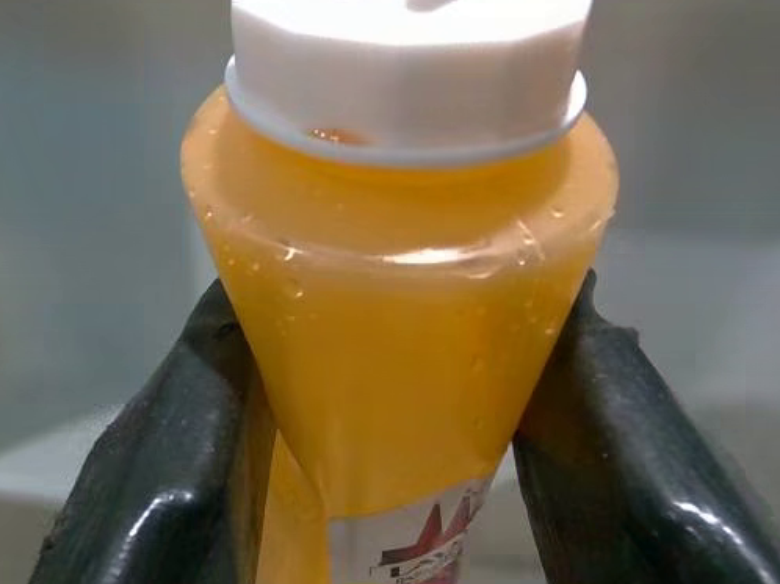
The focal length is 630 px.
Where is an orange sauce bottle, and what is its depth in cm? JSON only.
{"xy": [400, 324], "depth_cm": 5.7}
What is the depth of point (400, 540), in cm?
8.7
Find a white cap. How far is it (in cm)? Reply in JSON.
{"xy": [408, 46], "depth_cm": 5.3}
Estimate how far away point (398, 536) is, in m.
0.086
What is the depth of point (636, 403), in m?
0.061
